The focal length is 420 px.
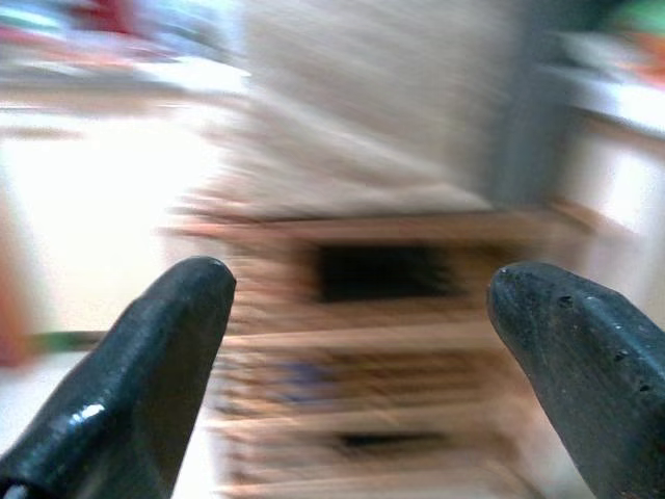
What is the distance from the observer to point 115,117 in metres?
1.02

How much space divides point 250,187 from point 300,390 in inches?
17.51

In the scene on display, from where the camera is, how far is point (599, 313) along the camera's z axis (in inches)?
2.71

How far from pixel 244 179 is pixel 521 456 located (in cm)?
75.6

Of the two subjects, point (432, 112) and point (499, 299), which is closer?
point (499, 299)

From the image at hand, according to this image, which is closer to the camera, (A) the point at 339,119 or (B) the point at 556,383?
(B) the point at 556,383

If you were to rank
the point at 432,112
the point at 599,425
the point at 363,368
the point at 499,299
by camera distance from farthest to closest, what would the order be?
the point at 363,368
the point at 432,112
the point at 499,299
the point at 599,425

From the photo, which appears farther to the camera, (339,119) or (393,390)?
(393,390)

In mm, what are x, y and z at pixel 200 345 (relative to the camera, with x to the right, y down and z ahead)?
(-25, 19, 80)

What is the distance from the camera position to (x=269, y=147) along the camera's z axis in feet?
1.66

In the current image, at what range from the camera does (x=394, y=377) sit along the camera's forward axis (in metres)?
0.80

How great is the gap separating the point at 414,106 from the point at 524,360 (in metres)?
0.44

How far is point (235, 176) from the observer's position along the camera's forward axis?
20.73 inches

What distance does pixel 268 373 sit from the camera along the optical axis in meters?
0.79

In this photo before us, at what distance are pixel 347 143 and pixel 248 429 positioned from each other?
60.2cm

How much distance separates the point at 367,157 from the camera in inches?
19.87

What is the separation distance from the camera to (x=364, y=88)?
1.568ft

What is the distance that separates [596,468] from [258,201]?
0.49 m

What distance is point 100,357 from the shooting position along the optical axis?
0.200ft

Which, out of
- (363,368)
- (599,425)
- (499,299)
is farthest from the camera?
(363,368)

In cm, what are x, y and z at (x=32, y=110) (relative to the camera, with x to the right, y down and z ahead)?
(-74.1, -33.2, 102.6)

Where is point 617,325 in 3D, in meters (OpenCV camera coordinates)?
(0.045, 0.013, 0.066)
